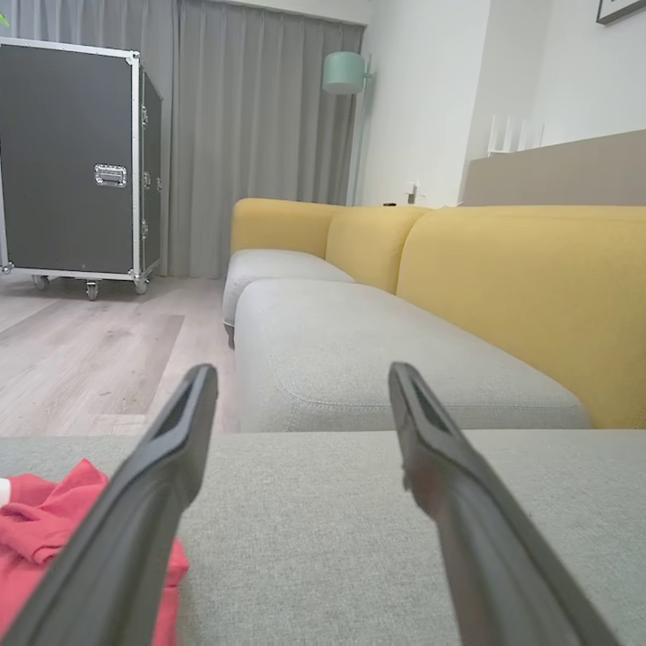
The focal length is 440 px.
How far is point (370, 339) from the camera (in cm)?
86.1
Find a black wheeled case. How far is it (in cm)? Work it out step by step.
Position in the image: (70, 161)
Edge pixels: (76, 45), (76, 278)
Size in the image = 278 - 45 = 233 px
Physical size ≈ 116.2 cm
Depth = focal length * physical size / size in the image = 440 * 116.2 / 233 = 219.4 cm
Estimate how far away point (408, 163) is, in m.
2.421
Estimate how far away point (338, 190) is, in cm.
362.0
